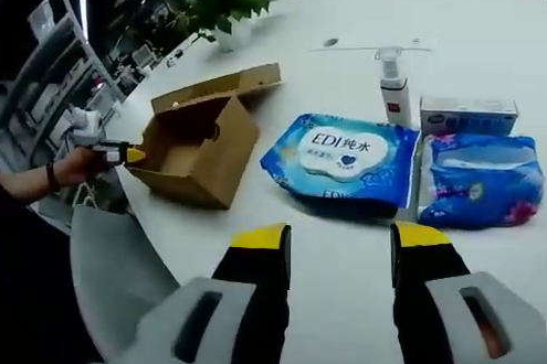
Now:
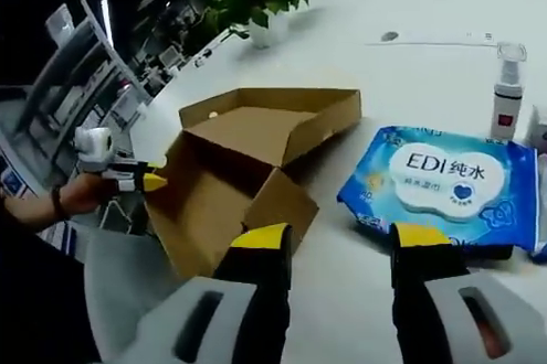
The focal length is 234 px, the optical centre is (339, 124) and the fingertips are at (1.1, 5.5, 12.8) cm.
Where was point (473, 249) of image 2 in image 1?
[354, 204]
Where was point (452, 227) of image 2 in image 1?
[337, 185]
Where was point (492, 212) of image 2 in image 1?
[370, 176]
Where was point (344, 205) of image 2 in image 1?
[264, 169]
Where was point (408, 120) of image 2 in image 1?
[322, 110]
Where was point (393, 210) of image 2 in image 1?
[299, 173]
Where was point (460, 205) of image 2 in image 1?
[343, 169]
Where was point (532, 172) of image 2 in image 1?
[412, 147]
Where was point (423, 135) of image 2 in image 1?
[330, 120]
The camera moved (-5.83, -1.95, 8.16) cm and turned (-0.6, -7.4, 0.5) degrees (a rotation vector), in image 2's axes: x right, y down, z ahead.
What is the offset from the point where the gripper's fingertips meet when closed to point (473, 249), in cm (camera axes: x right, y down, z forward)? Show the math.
In image 1: (354, 204)
Lens distortion: too large to triangulate
Depth ≈ 15.4 cm
Right of the camera ≈ 11.5 cm
Down from the camera ≈ 10.8 cm
Offset = (right, down, depth) - fingertips = (11.5, 10.8, 15.4) - (1.1, 5.5, 12.8) = (10.4, 5.3, 2.6) cm
Would closing now pinch that exact spot? no
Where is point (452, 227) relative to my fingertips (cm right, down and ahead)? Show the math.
In image 1: (337, 185)
Lens distortion: too large to triangulate
Depth ≈ 15.3 cm
Right of the camera ≈ 8.8 cm
Down from the camera ≈ 8.1 cm
Offset = (right, down, depth) - fingertips = (8.8, 8.1, 15.3) - (1.1, 5.5, 12.8) = (7.7, 2.6, 2.5) cm
Would closing now pinch that exact spot? no
